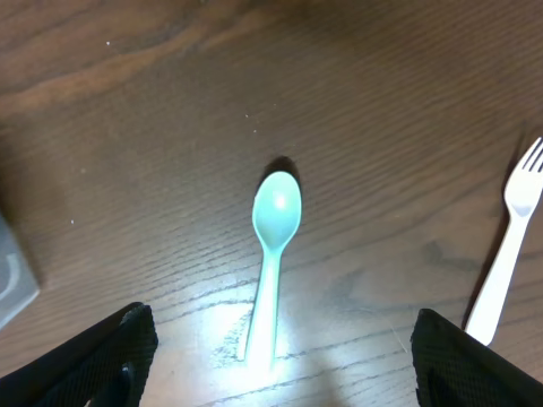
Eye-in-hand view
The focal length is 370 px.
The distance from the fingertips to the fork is 0.236m.
